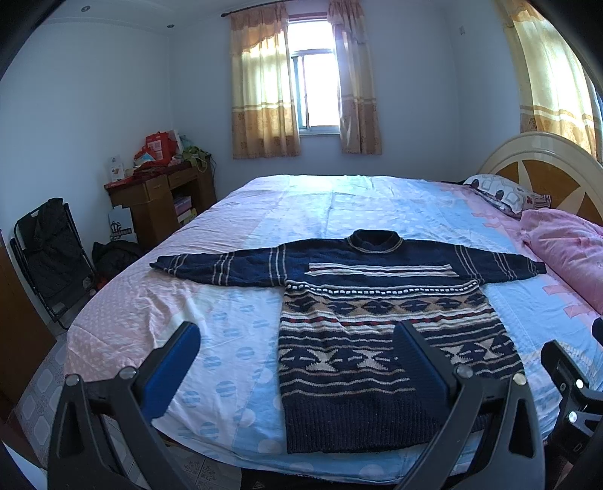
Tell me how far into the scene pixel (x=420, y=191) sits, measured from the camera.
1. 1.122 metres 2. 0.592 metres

1

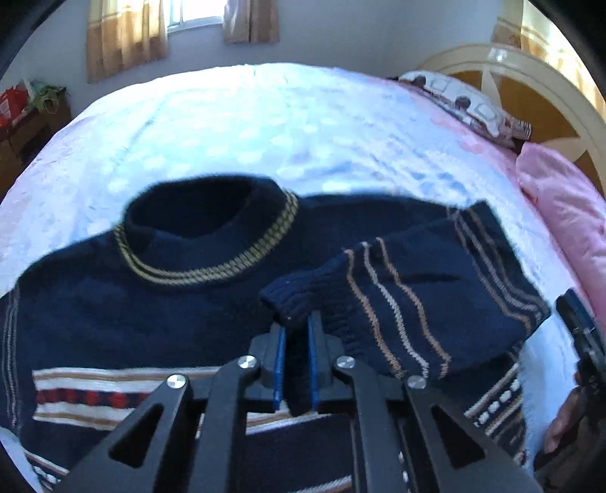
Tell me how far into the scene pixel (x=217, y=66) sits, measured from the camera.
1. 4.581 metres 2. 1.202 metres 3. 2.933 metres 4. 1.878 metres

2

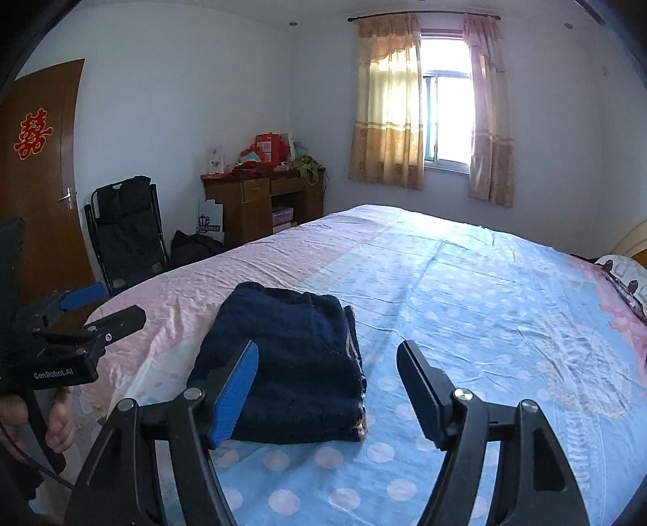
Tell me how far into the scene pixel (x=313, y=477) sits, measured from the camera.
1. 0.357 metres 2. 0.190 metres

2

